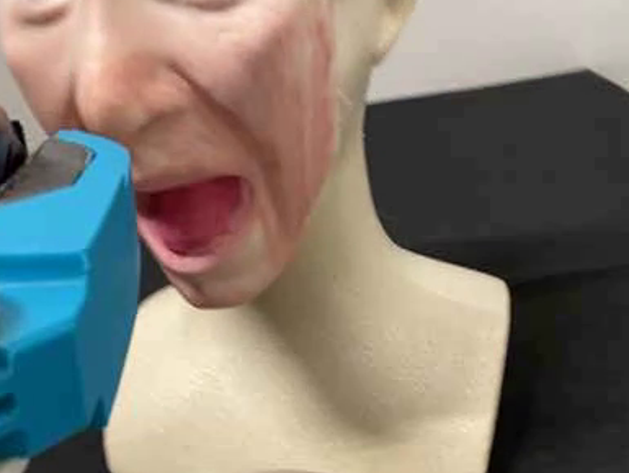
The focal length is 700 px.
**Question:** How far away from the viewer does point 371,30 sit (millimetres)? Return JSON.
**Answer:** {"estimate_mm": 272}

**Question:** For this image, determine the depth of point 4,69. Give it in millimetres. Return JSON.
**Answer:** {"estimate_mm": 926}

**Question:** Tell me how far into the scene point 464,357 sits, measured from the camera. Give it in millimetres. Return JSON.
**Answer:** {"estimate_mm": 328}

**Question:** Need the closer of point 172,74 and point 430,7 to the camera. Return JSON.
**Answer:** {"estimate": "point 172,74"}

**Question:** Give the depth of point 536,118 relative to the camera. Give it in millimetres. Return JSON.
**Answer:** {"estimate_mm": 768}

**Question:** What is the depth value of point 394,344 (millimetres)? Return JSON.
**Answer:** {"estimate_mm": 322}

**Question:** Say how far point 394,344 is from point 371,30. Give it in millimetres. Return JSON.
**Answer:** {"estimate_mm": 139}

